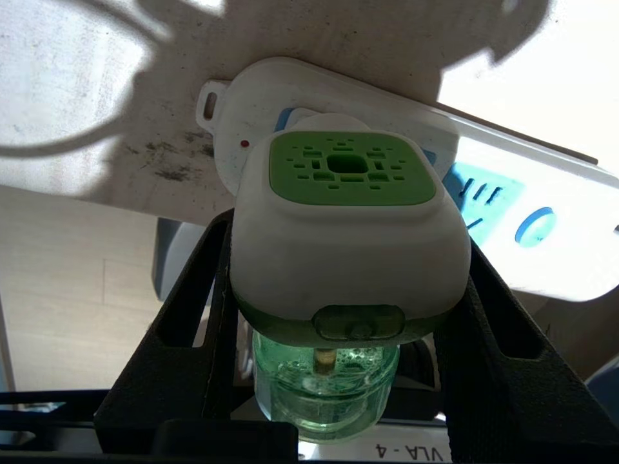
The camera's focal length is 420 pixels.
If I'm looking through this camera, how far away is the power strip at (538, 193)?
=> 0.178 meters
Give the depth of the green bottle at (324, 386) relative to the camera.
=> 0.122 meters
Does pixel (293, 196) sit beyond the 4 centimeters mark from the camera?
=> yes
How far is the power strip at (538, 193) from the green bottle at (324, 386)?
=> 0.124 meters
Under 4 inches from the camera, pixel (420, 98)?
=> no
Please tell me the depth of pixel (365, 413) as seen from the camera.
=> 0.131 meters
